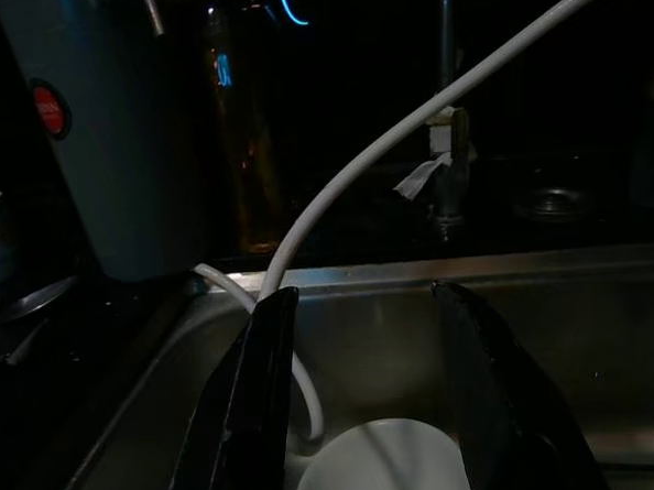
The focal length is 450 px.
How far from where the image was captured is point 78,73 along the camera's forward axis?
12.66 inches

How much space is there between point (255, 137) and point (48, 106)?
16.1cm

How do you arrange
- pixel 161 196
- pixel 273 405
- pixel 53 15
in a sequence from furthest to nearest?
pixel 161 196, pixel 53 15, pixel 273 405

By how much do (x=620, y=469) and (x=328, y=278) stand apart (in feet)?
1.042

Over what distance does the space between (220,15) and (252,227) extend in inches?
7.34

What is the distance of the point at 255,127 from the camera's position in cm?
38.6

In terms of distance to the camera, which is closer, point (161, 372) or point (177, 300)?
point (161, 372)

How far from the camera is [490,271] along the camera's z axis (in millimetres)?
393

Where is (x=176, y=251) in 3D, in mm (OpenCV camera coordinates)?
(-137, 5, 400)

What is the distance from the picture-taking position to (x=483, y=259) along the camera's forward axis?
397mm

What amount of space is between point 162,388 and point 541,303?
323 mm

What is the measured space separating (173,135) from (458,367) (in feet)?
1.115

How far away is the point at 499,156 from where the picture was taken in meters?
0.446

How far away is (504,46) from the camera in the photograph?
0.272 metres

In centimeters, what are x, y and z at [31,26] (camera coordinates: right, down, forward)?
(-21.3, -15.7, 31.3)

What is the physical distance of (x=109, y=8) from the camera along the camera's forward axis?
12.08 inches

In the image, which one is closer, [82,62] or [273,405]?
[273,405]

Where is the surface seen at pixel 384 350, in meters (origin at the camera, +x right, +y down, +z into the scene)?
(0.053, 0.098, 0.415)

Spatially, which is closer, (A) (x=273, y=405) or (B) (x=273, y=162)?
(A) (x=273, y=405)

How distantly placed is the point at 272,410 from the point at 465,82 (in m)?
0.268

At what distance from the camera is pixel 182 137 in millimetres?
378

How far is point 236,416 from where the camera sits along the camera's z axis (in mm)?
67

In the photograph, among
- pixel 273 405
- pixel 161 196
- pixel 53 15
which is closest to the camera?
pixel 273 405
